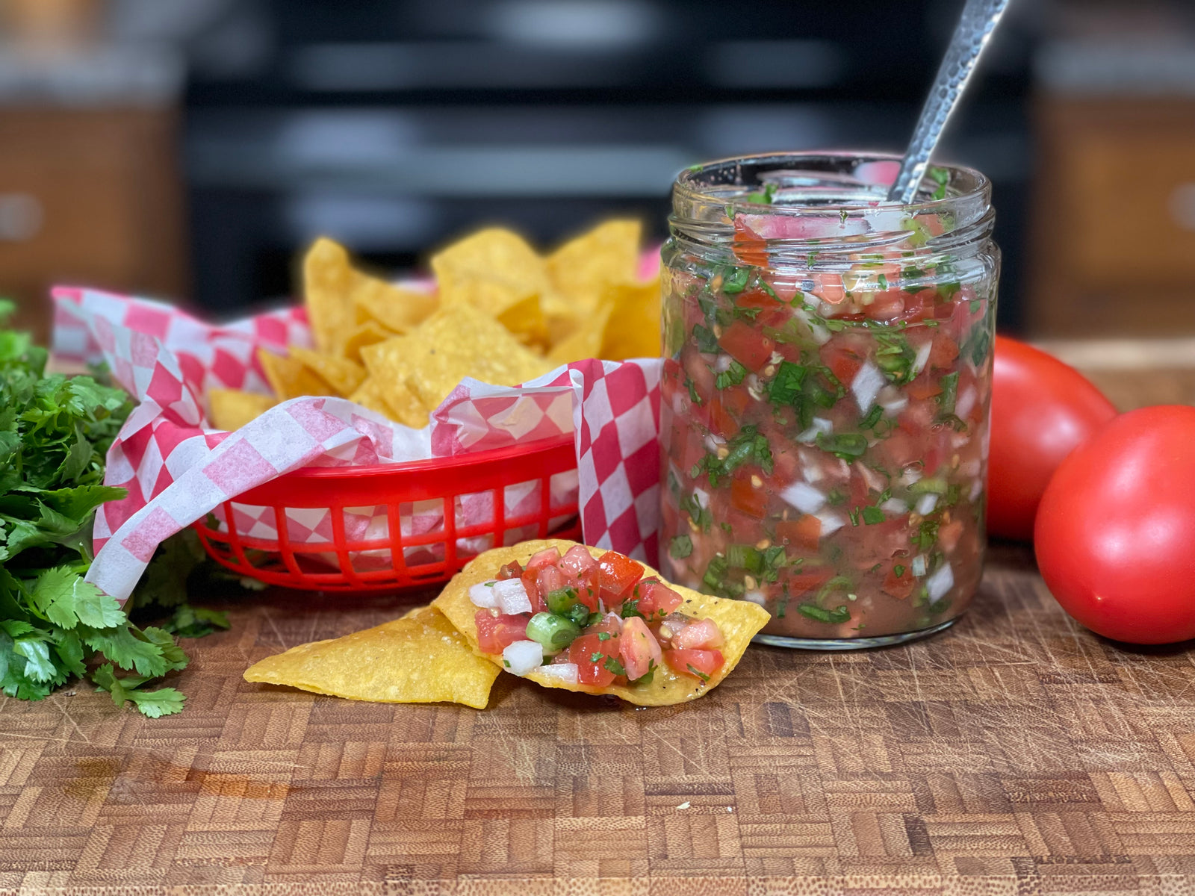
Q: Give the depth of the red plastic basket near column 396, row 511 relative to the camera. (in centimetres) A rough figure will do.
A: Approx. 51cm.
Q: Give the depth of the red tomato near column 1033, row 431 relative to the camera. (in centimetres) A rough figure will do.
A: Approx. 55cm.
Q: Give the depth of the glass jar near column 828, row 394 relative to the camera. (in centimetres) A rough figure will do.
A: Approx. 48cm.
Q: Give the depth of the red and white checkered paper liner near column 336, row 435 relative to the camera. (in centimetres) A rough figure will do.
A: Approx. 50cm.
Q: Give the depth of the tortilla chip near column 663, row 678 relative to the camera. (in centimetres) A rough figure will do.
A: Approx. 48cm.
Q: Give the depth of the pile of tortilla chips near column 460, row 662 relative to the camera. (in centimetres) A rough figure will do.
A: Approx. 48cm.
